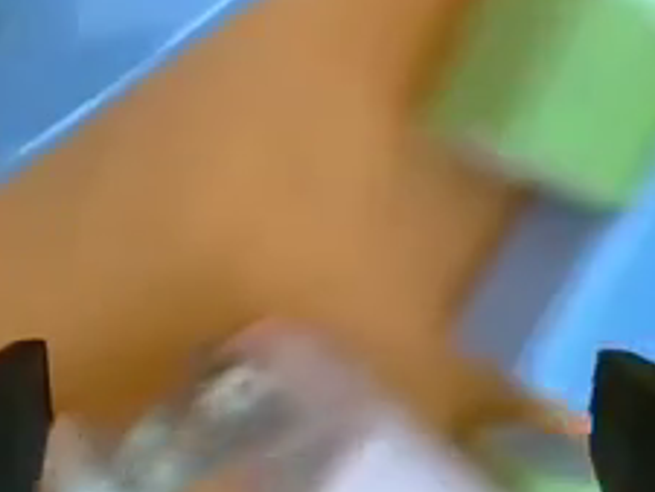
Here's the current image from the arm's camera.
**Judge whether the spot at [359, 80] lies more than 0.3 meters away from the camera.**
no

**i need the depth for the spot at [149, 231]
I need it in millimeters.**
Roughly 162 millimeters.

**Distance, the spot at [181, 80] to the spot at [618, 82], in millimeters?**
About 74 millimeters, straight-line.

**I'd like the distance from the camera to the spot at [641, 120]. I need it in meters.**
Roughly 0.169 meters from the viewpoint.

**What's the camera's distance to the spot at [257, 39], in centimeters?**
About 16.2 centimeters.

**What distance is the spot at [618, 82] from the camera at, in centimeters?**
It's 16.4 centimeters away.

